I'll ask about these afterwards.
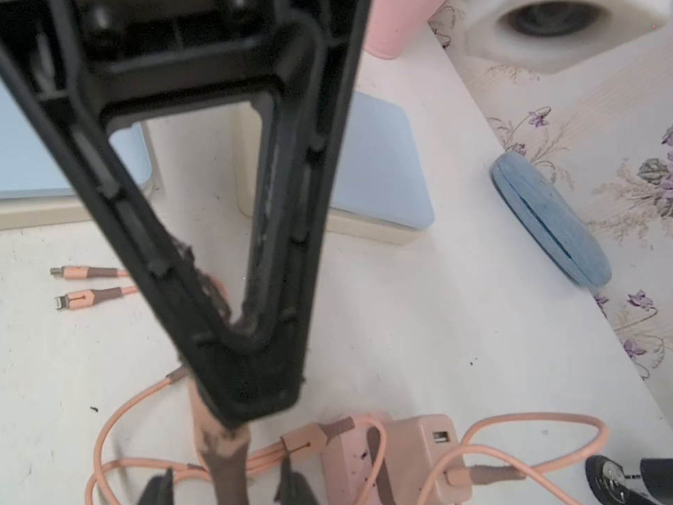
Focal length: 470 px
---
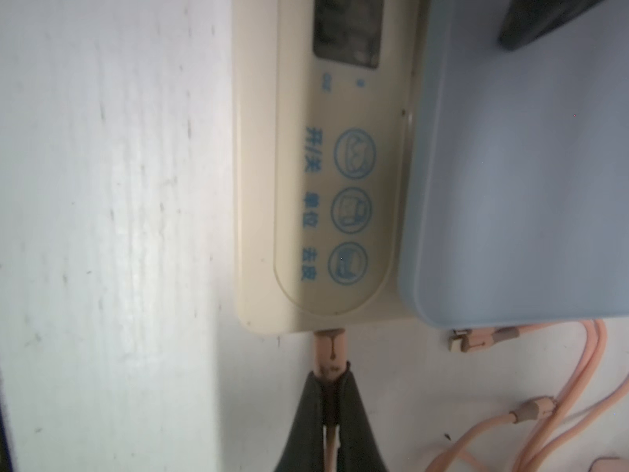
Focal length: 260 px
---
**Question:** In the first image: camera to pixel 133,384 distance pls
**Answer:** Around 248 mm.

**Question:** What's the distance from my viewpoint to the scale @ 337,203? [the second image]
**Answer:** The camera is 70 mm from the scale @ 337,203.

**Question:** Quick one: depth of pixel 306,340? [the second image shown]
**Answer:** Looks like 103 mm.

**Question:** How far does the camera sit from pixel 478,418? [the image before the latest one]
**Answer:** Roughly 406 mm.

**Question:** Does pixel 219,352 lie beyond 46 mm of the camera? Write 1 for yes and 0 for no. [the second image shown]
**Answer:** 1

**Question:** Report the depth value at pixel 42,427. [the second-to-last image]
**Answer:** It's 211 mm away.

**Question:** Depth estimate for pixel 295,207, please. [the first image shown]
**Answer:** Pixel 295,207 sits about 83 mm away.

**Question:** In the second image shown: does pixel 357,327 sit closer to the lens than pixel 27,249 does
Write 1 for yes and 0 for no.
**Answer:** 0

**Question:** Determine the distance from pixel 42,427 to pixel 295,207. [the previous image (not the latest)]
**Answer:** Around 211 mm, point to point.

